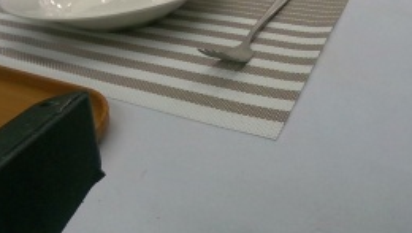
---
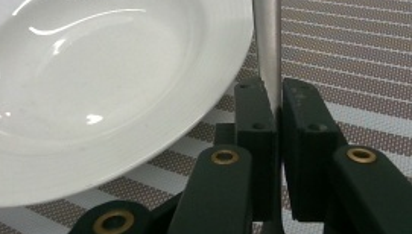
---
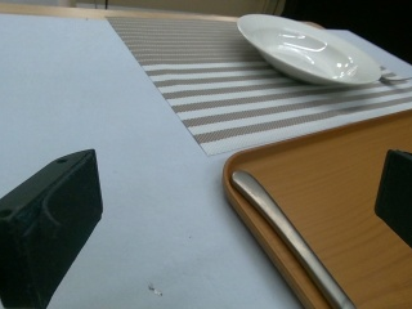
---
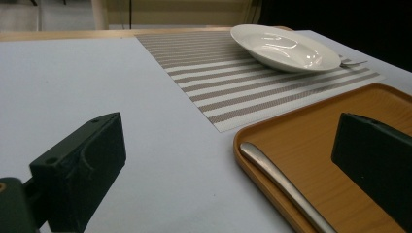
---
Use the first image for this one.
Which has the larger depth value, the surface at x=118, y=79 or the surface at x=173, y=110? The surface at x=118, y=79.
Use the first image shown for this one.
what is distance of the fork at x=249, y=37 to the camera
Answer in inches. 11.4 inches.
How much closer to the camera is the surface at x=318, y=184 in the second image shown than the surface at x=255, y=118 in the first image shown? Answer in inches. 5.4 inches.
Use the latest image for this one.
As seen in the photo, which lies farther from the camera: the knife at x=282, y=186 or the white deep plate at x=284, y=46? The white deep plate.
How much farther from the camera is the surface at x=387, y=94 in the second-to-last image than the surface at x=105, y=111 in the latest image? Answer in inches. 7.6 inches.
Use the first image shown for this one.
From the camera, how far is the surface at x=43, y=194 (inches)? 2.8 inches.
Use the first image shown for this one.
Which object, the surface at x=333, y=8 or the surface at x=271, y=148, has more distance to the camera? The surface at x=333, y=8.
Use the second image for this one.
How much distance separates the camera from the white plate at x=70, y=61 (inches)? 9.8 inches.
